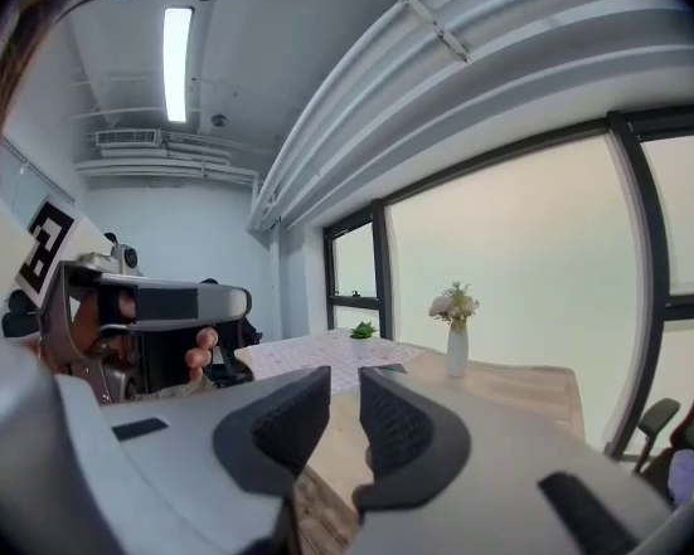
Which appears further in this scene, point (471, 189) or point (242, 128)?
point (242, 128)

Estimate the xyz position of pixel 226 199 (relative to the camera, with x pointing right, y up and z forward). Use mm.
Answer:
(-1843, 1185, 2485)

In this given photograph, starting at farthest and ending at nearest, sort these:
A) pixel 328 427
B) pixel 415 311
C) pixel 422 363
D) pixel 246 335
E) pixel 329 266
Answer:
pixel 329 266
pixel 246 335
pixel 415 311
pixel 422 363
pixel 328 427

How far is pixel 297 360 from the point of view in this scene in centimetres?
87.1

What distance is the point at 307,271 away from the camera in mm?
2229

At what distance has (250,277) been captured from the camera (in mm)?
2672

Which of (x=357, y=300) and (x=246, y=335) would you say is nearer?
(x=246, y=335)

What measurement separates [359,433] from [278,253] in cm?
261.9

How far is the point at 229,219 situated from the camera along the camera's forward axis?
99.34 inches

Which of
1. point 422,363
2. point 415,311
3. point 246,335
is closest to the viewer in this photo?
point 422,363

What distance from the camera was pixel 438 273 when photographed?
124.1 cm

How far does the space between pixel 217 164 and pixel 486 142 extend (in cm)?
308.7

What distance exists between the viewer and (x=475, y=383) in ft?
1.709

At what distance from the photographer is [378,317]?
1.712 meters

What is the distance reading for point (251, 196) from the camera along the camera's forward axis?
2.714m

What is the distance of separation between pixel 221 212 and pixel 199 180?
0.620 m

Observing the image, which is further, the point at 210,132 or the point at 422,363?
the point at 210,132

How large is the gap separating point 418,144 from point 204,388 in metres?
2.852

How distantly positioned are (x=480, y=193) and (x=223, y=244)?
3.014 metres

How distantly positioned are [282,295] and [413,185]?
2251 millimetres

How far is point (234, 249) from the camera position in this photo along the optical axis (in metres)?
2.561

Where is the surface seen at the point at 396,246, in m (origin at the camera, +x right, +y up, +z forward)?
(0.410, 0.263, 1.546)

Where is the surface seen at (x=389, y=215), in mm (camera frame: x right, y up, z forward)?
(370, 533, 1574)
